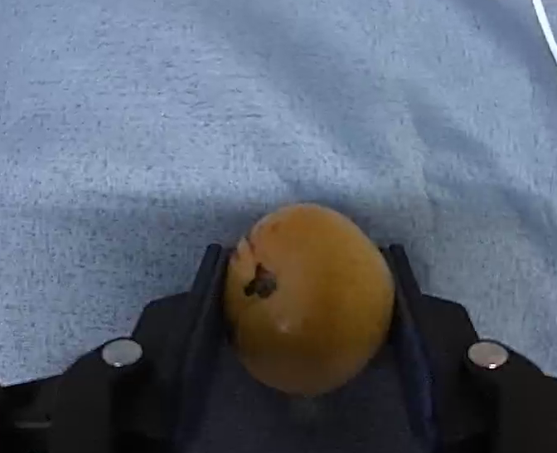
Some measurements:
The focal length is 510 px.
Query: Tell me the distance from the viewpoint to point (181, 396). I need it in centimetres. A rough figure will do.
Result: Point (181, 396) sits about 8cm away.
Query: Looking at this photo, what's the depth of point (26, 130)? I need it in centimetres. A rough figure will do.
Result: It's about 13cm away.
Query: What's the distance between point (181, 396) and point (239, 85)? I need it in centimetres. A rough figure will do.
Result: About 9cm apart.
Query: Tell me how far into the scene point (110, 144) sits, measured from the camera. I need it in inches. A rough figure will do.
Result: 5in from the camera.
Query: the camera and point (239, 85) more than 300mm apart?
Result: no
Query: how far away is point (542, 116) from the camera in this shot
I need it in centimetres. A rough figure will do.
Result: Its depth is about 14cm.
